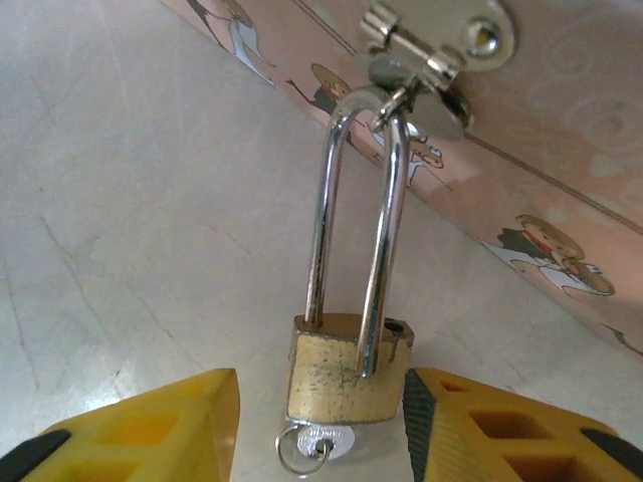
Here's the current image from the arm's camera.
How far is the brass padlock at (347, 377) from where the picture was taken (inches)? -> 3.6 in from the camera.
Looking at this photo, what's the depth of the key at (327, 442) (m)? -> Roughly 0.102 m.
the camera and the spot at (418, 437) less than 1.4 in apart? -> Nope
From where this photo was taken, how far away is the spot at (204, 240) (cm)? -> Estimated at 12.3 cm.
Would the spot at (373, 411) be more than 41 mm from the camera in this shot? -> Yep
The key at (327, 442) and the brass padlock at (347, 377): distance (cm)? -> I get 2.3 cm.
